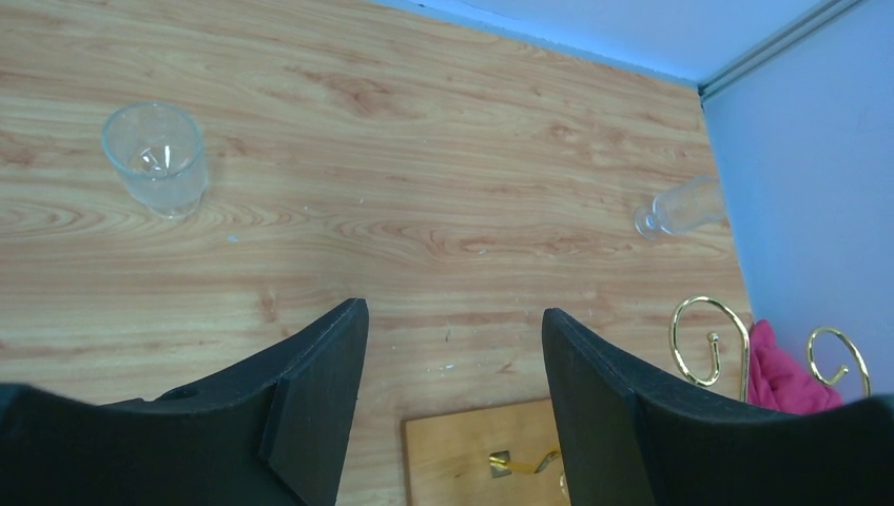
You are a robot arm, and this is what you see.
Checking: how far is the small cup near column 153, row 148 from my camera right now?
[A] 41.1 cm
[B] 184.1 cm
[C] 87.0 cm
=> A
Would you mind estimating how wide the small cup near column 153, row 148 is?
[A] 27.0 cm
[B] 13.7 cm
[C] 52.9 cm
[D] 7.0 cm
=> D
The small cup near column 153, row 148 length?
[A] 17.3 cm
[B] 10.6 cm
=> B
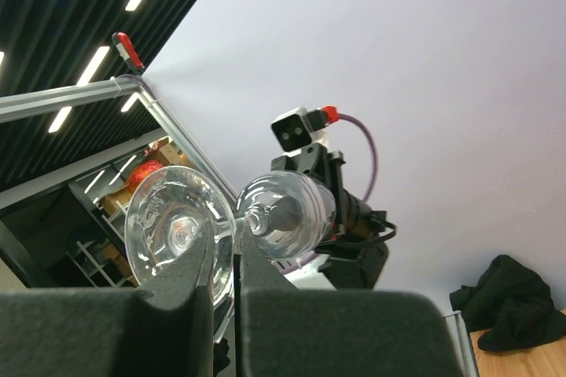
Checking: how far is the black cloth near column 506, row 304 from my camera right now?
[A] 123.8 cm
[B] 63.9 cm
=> B
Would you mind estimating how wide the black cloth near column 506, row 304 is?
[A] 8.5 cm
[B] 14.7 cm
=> B
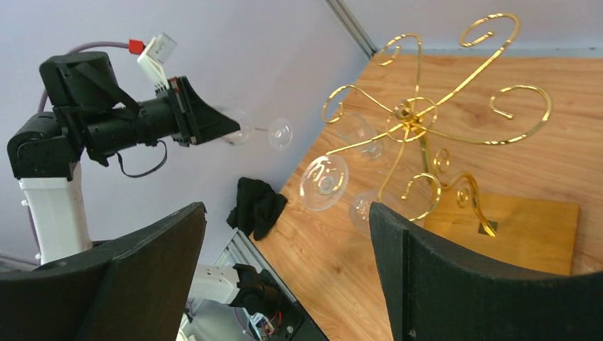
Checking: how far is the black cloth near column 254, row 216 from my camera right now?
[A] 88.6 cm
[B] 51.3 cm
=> A
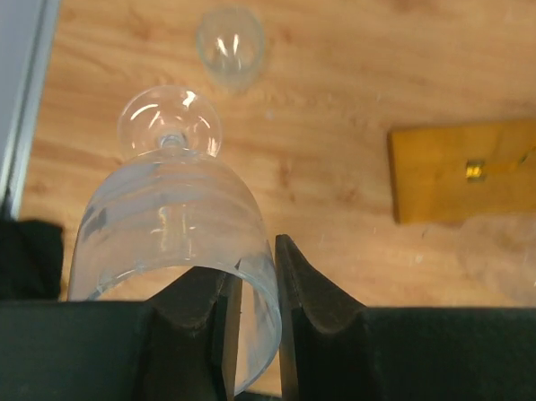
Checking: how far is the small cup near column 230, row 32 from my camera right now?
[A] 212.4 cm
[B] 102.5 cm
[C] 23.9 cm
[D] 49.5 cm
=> D
